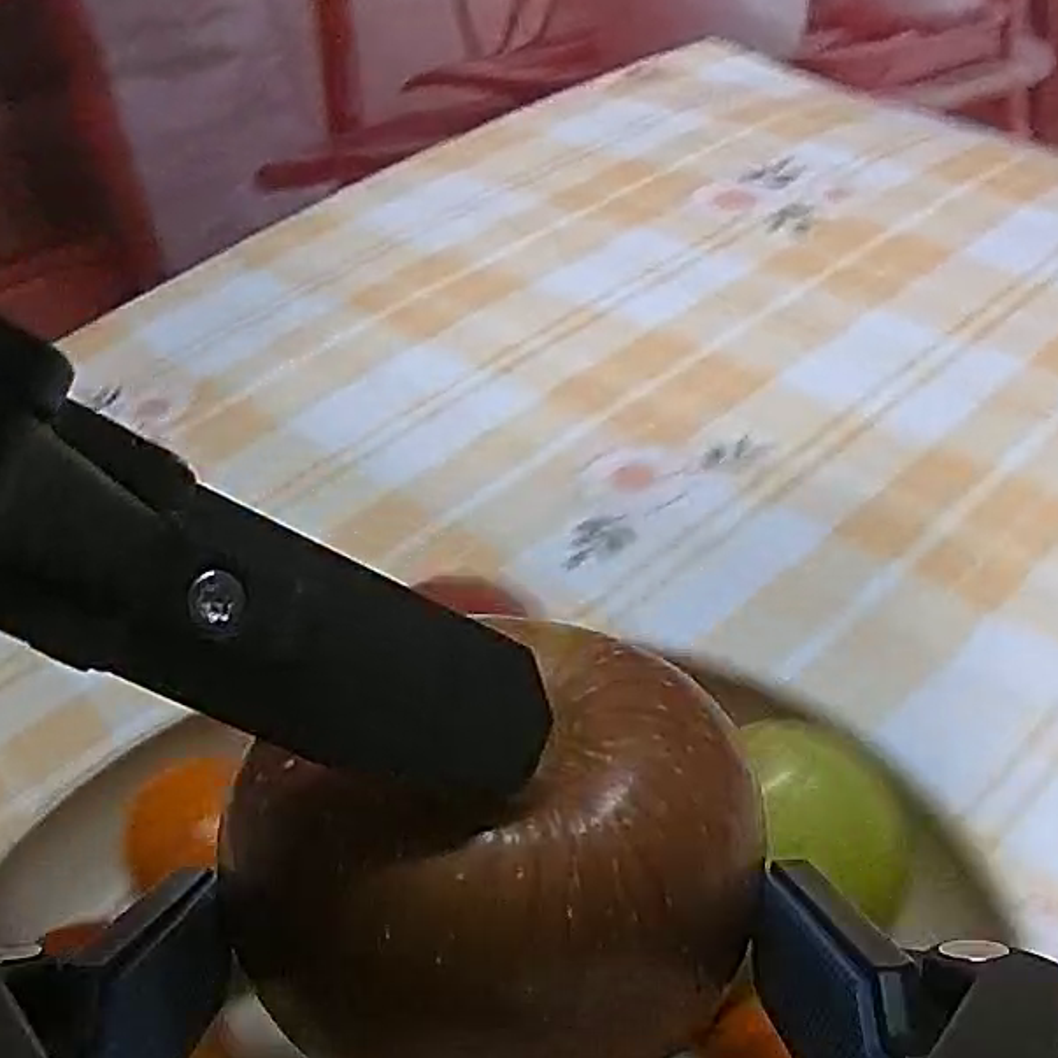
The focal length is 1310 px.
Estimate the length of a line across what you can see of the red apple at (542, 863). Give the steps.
Actual span ~ 5.5 cm
Edges: (264, 1003), (744, 763)
Apparent span = sqrt((744 - 264)**2 + (1003 - 763)**2) = 537 px
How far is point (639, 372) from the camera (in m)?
0.388
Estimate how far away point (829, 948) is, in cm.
11.2
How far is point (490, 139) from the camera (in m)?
0.558
